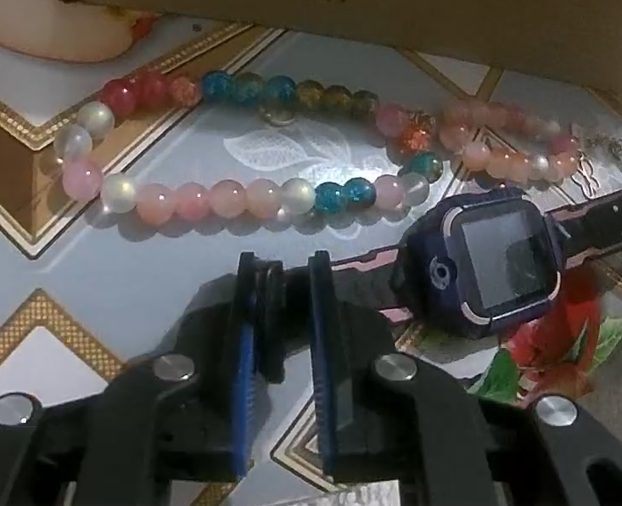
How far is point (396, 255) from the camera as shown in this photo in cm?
14.2

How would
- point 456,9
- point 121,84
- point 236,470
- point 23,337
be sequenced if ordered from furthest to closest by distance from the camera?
point 456,9, point 121,84, point 23,337, point 236,470

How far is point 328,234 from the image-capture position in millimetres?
142

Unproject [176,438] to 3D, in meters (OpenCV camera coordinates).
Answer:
(-0.019, 0.028, 0.071)

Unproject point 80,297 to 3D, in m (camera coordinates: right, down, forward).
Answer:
(-0.053, 0.012, 0.113)

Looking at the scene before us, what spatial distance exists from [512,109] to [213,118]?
111 millimetres

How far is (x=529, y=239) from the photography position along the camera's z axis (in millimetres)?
147

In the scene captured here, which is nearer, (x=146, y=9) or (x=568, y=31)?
(x=146, y=9)

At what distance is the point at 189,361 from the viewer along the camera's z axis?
0.084 metres

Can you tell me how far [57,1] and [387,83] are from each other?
0.113 meters

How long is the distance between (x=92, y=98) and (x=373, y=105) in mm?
86

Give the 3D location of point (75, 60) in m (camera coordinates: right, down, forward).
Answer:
(-0.068, -0.053, 0.131)

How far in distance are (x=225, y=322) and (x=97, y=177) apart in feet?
0.174

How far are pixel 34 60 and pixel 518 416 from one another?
0.146 m

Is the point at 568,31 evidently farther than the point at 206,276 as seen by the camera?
Yes

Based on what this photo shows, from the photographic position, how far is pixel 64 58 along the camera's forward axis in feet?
0.425

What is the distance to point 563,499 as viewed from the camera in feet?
0.185

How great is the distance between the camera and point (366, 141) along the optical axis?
15.8cm

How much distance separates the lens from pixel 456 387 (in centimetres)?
7.8

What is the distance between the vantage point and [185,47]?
0.146 m

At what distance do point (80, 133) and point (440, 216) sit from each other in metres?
0.099

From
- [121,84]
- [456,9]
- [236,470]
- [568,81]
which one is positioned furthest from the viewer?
[568,81]

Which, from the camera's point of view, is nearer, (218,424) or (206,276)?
(218,424)
